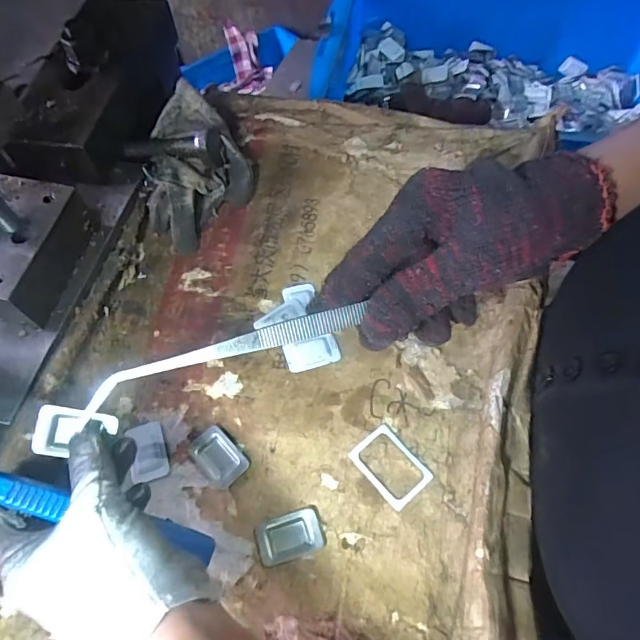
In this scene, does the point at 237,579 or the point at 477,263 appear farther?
the point at 237,579

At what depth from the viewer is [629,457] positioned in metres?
0.211

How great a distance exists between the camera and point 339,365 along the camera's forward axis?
35.4 centimetres

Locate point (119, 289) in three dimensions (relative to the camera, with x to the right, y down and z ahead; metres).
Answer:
(-0.164, -0.025, 0.380)

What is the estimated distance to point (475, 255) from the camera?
25.3 centimetres

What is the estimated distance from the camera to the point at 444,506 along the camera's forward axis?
30.6 cm

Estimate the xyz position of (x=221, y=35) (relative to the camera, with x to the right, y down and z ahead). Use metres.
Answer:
(-0.331, -0.939, 1.606)

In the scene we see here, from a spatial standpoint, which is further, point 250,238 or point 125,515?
point 250,238

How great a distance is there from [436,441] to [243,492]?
0.137 m

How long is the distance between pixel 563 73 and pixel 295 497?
83.7 cm

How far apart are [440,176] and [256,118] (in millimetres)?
260

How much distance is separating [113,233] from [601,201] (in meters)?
0.342

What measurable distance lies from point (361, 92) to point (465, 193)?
566 millimetres

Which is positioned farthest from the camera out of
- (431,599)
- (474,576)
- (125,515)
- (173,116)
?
(173,116)

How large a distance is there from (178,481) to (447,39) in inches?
31.90

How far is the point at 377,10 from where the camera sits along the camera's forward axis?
30.52 inches

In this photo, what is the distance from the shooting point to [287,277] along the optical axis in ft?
1.269

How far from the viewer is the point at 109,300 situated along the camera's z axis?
37.0 cm

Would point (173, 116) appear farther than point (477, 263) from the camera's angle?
Yes

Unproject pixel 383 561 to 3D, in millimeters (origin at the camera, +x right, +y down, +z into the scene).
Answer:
(39, 150, 287)

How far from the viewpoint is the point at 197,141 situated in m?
0.402

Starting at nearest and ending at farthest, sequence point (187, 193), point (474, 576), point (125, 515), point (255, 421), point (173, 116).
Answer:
point (125, 515) < point (474, 576) < point (255, 421) < point (187, 193) < point (173, 116)

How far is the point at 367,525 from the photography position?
0.979 feet
